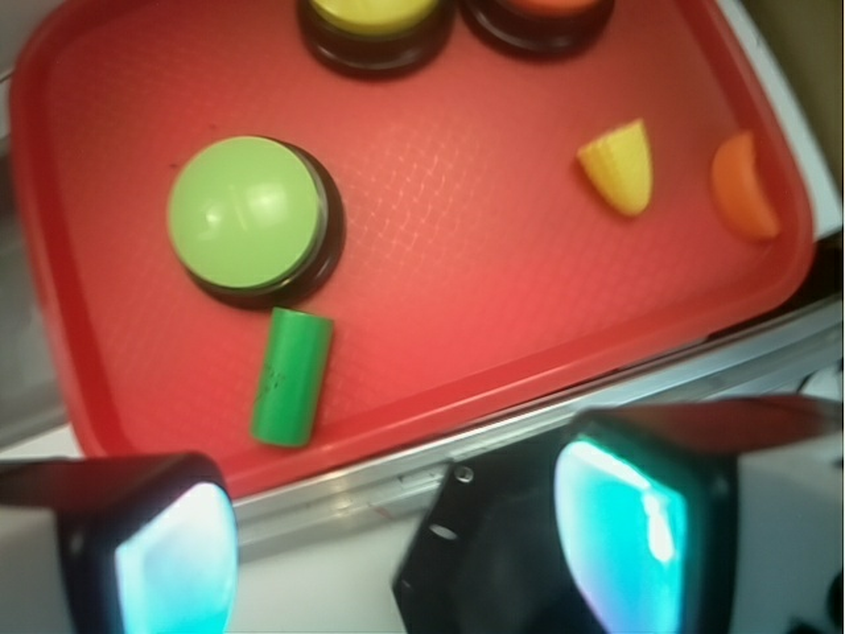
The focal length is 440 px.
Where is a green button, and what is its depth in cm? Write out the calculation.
Pixel: (244, 198)
Opposite edges: (169, 213), (322, 213)
Apparent size = 322 - 169 = 153 px
Physical size ≈ 7.3 cm
Depth = focal length * physical size / apparent size = 440 * 7.3 / 153 = 21.0 cm
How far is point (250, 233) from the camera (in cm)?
19.8
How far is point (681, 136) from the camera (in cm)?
23.2
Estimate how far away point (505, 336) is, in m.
0.23
